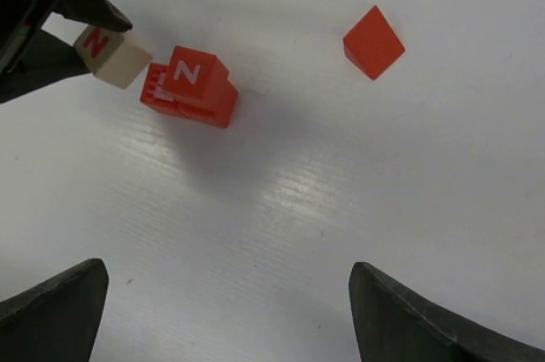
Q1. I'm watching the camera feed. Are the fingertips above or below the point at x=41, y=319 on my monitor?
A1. above

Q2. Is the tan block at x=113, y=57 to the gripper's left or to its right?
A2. left

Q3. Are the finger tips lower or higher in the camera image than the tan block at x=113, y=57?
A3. lower

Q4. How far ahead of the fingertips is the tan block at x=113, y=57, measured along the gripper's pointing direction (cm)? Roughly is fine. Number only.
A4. 17

